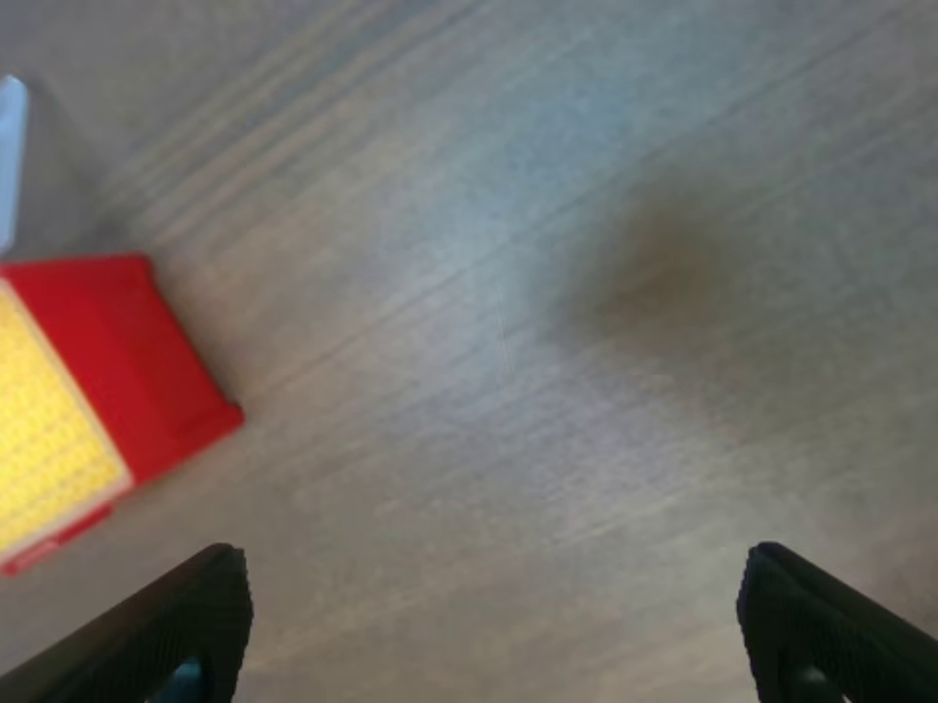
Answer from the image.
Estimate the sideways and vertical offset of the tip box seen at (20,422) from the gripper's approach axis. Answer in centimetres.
Left by 16.3 cm, then down by 4.6 cm
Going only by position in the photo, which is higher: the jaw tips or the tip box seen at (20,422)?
The tip box seen at (20,422)
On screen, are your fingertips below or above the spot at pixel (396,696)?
Above
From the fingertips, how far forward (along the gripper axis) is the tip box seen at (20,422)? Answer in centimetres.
10.7 cm
